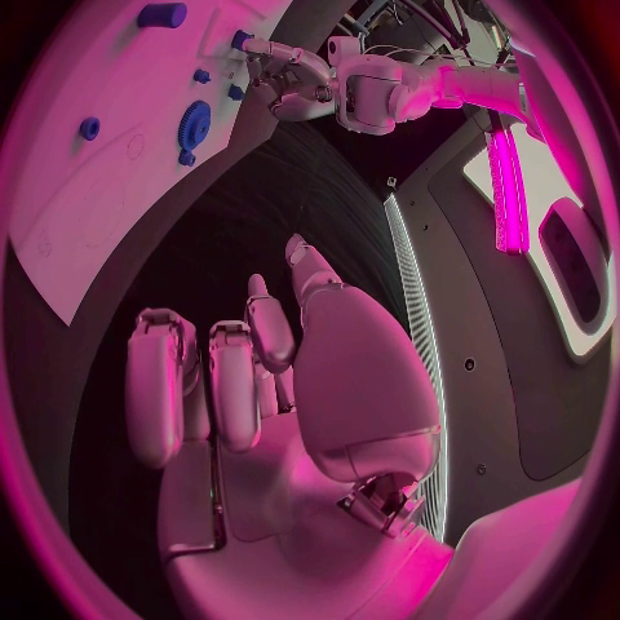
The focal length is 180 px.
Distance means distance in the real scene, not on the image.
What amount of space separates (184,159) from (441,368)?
1684 millimetres

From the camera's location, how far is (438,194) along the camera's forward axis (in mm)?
1743

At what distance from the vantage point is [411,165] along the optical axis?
233.2 centimetres

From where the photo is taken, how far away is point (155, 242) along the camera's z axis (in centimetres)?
23.9

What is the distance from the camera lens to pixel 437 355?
118.9 centimetres

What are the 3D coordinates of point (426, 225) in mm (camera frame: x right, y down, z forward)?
(1545, -859, 1797)

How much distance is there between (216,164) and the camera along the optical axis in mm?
327

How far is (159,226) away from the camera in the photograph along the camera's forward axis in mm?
232

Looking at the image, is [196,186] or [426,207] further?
[426,207]

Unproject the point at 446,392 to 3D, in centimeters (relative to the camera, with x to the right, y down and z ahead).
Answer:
(107.9, 50.4, 101.7)

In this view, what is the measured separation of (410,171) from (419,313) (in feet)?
7.713

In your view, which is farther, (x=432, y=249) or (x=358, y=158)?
(x=358, y=158)

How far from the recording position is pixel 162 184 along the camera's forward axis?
17.5 centimetres

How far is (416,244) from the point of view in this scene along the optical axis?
185.1 centimetres

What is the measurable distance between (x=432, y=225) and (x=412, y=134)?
1.527 m

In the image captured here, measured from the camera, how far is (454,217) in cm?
145.0

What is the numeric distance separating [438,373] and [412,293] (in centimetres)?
73.0

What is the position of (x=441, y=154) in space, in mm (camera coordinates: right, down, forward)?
(2191, -2009, 1863)

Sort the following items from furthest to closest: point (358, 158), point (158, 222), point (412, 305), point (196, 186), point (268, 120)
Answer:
point (358, 158), point (412, 305), point (268, 120), point (196, 186), point (158, 222)

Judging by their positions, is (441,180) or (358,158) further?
(358,158)

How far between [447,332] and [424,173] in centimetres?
225.5

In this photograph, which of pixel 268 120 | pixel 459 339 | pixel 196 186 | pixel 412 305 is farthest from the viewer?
pixel 412 305

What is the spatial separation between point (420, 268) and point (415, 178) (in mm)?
1605
